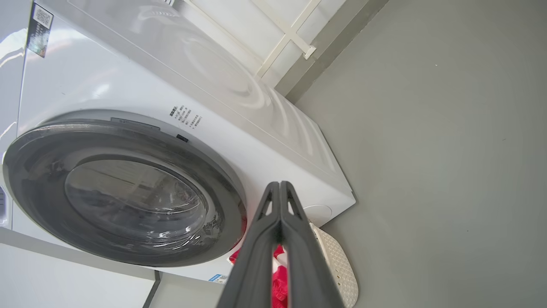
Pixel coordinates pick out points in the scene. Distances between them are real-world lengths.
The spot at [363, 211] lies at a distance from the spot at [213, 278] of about 0.566 m.
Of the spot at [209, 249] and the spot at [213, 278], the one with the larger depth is the spot at [213, 278].
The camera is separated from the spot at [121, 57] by 0.295 m.
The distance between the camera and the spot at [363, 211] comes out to 0.554 m.
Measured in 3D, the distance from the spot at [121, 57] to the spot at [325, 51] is 0.982 m.
